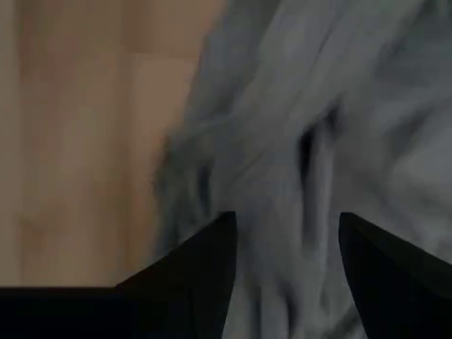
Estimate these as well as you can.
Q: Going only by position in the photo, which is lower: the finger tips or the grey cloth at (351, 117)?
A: the finger tips
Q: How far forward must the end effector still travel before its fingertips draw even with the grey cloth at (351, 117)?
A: about 0.065 meters
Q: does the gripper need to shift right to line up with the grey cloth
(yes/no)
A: yes
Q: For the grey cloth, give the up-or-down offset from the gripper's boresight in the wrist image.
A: 0.026 meters up
